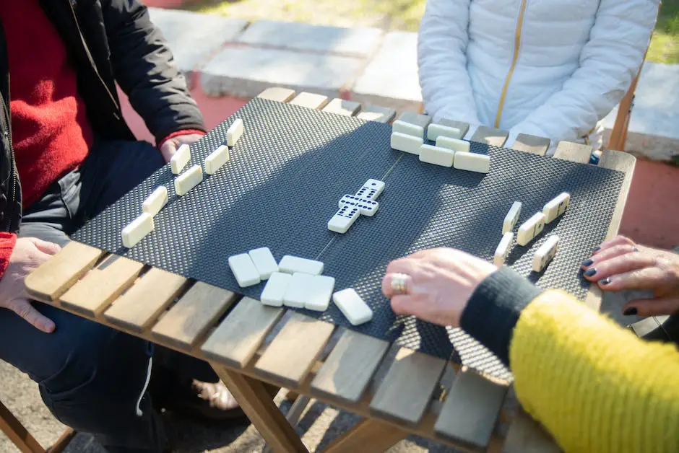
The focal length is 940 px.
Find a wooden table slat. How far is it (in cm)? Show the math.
Location: (193, 314)
Edges: (161, 339), (226, 290)
Apparent size = sqrt((226 - 161)^2 + (339 - 290)^2) = 81 px
Actual size ≈ 8.8 cm
Depth = focal length * actual size / apparent size = 940 * 8.8 / 81 = 102.1 cm
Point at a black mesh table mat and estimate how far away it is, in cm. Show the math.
Location: (407, 219)
Edges: (86, 223), (610, 219)
Apparent size = sqrt((610 - 86)^2 + (223 - 219)^2) = 524 px
Actual size ≈ 64.4 cm
Depth = focal length * actual size / apparent size = 940 * 64.4 / 524 = 115.5 cm
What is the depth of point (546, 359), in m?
0.909
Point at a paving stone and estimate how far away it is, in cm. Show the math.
Location: (275, 72)
Edges: (200, 72), (357, 69)
Apparent size = sqrt((357 - 200)^2 + (72 - 69)^2) = 157 px
Actual size ≈ 34.2 cm
Depth = focal length * actual size / apparent size = 940 * 34.2 / 157 = 204.8 cm
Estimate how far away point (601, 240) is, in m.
1.094
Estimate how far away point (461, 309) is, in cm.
96.3
